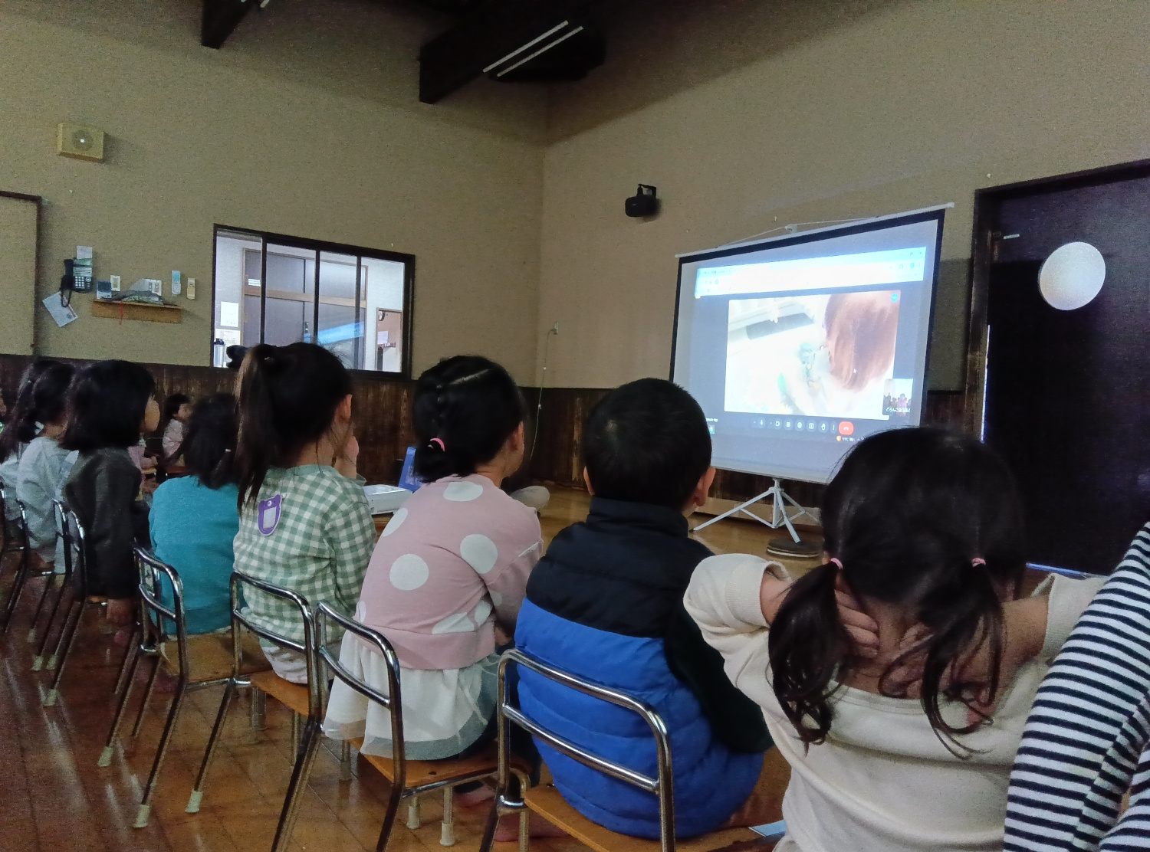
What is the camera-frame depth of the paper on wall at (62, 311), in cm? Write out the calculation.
Opposite edges: (50, 295), (69, 323)
Physical span parallel to the image plane ≈ 19.0 cm
Span in pixels = √((69 - 50)² + (323 - 295)²) = 34 px
Focal length ≈ 770 px
Distance = focal length · physical span / span in pixels = 770 · 19.0 / 34 = 430.3 cm
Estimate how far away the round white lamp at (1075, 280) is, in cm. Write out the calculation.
Opposite edges: (1071, 242), (1071, 310)
Physical span parallel to the image plane ≈ 26.7 cm
Span in pixels = 310 - 242 = 68 px
Distance = focal length · physical span / span in pixels = 770 · 26.7 / 68 = 302.3 cm
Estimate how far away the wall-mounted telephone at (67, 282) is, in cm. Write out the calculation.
Opposite edges: (70, 258), (64, 306)
Physical span parallel to the image plane ≈ 27.5 cm
Span in pixels = √((70 - 64)² + (306 - 258)²) = 48 px
Distance = focal length · physical span / span in pixels = 770 · 27.5 / 48 = 441.1 cm
